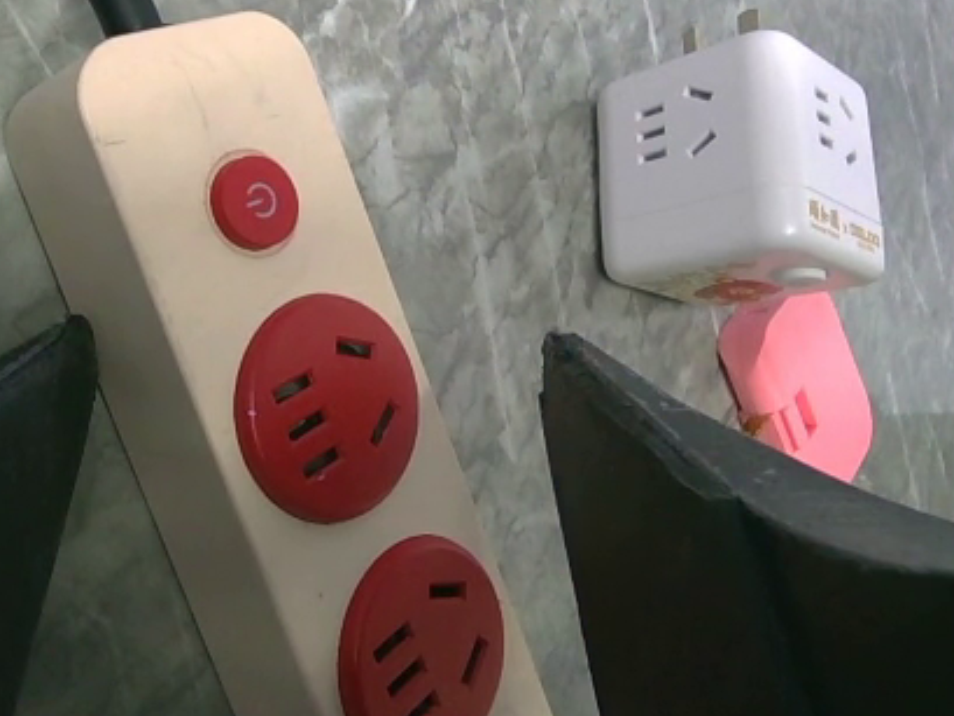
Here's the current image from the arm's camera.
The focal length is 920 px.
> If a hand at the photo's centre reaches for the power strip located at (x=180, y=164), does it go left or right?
left
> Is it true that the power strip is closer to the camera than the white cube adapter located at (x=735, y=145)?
yes
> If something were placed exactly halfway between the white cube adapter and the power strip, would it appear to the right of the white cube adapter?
no
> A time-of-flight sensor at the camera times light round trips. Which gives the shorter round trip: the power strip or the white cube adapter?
the power strip
